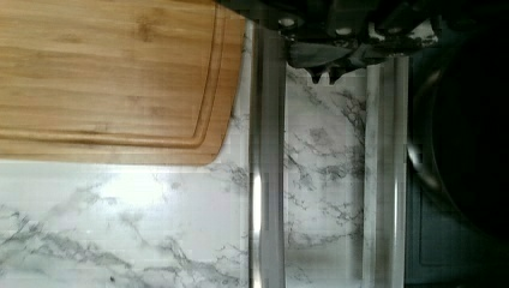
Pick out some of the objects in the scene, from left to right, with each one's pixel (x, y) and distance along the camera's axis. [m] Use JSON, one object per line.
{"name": "wooden cutting board", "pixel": [147, 82], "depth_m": 0.295}
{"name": "black stove", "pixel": [443, 249], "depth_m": 0.321}
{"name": "black pan", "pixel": [459, 144], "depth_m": 0.273}

